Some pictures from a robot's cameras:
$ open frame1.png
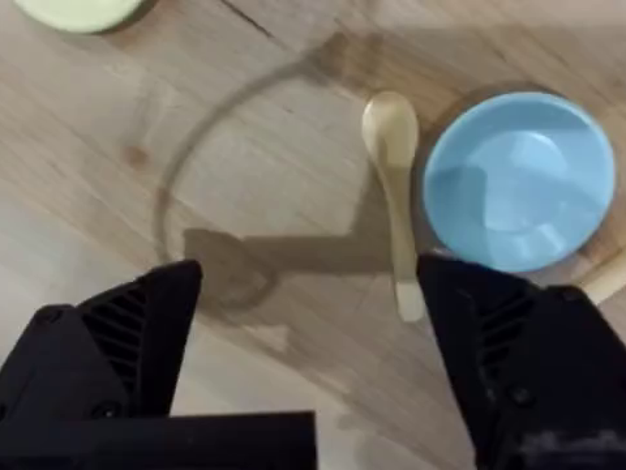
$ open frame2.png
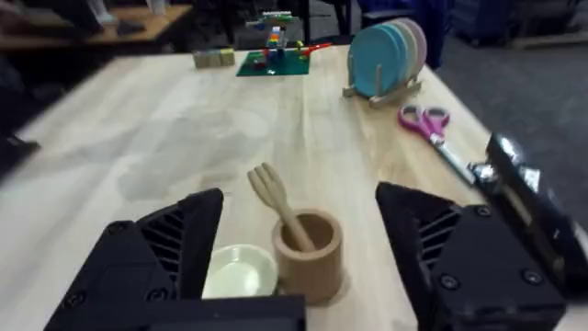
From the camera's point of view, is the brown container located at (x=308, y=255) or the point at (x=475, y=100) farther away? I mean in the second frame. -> point at (x=475, y=100)
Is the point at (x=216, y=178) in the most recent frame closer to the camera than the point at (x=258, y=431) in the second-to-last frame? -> no
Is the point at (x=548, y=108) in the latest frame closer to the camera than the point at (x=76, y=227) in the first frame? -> no
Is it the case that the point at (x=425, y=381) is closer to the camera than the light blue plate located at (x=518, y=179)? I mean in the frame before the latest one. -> no
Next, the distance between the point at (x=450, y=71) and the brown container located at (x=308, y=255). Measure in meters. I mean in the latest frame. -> 3.038
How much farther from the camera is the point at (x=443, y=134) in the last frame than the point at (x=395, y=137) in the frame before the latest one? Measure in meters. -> 0.262
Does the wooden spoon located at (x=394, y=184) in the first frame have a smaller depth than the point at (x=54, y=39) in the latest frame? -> yes
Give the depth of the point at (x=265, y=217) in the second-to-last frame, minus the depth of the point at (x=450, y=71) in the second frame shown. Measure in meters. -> -2.639
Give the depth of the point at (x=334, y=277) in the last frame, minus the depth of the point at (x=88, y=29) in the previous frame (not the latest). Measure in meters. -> 0.068
